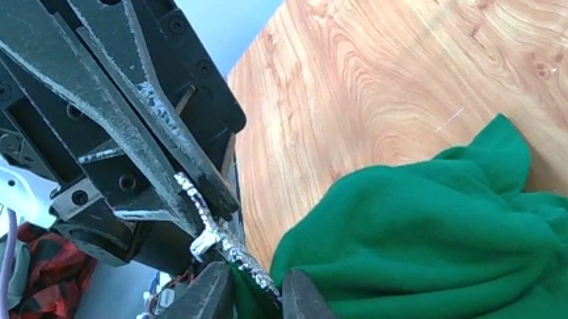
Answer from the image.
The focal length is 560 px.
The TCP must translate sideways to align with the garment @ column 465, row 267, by 3.0 in to the right.
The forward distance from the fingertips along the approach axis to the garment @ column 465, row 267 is 1.6 in.
